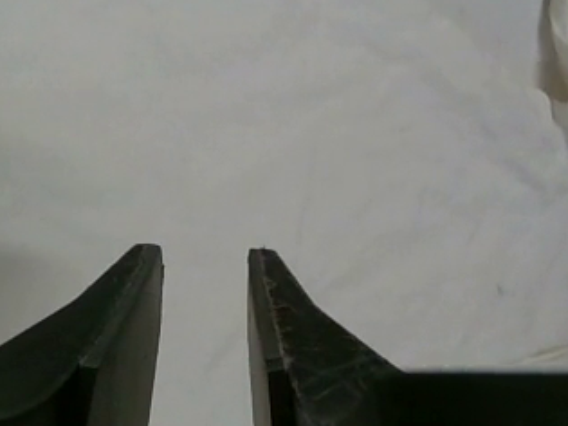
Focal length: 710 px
[request] Relative to the camera, is point [341, 13] nearer than point [494, 150]? (yes/no)
[reply] yes
[request] Which is the more distant of point [188, 269] and point [507, 49]?
[reply] point [507, 49]
[request] Please compute the straight-line distance between point [341, 13] and point [494, 150].
[reply] about 12.5 centimetres
[request] Along the viewing direction, how far away is point [365, 101]?
[reply] about 29.8 centimetres
